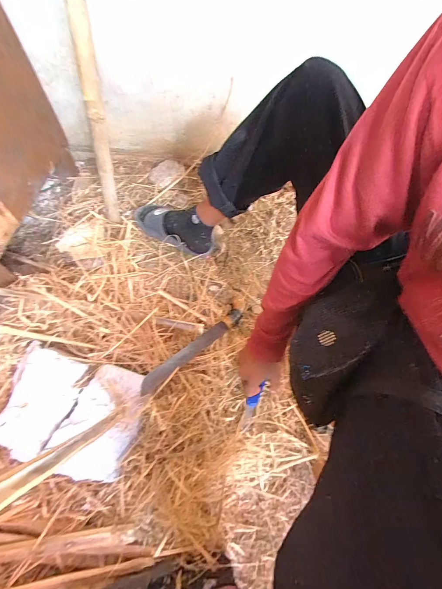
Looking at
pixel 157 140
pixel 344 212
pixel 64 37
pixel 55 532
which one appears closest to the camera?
pixel 344 212

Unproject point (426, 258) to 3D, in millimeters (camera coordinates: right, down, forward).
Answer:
(190, -34, 261)

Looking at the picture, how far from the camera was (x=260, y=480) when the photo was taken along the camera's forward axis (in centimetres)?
56.9

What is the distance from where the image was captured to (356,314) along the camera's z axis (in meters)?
0.381

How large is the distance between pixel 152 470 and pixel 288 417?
0.288m

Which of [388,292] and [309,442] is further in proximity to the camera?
[309,442]

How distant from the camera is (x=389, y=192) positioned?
26.1 cm

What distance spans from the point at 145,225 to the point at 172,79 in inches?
14.58

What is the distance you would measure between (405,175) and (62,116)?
0.969 meters

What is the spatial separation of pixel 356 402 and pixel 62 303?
0.594 meters

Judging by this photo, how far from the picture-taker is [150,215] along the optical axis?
76.9 cm

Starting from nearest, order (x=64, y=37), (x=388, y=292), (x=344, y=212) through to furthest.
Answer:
(x=344, y=212), (x=388, y=292), (x=64, y=37)

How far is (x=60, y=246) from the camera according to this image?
29.56 inches

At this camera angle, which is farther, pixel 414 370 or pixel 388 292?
pixel 388 292

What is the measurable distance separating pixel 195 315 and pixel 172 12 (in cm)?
58.3

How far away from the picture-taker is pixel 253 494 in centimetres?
56.7

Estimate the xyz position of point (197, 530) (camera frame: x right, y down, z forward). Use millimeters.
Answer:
(-39, 381, 475)

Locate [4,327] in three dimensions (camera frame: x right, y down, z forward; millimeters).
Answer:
(-472, 70, 597)

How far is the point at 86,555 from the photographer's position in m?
0.513

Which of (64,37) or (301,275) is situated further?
(64,37)

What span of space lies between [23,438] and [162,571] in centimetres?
33.8

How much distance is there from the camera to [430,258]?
0.841 ft

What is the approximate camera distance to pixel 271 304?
18.14 inches
